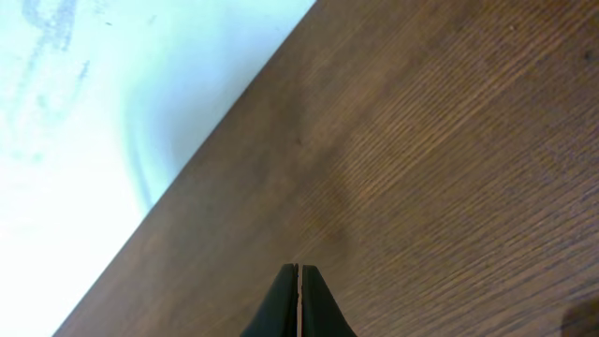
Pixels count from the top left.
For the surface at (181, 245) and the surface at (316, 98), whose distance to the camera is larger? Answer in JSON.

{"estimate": "surface at (181, 245)"}

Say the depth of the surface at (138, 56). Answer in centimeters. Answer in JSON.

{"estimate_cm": 20.1}

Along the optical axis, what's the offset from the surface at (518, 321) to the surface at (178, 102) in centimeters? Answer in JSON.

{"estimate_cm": 10.4}

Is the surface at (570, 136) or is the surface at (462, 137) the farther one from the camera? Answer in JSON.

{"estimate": "surface at (462, 137)"}

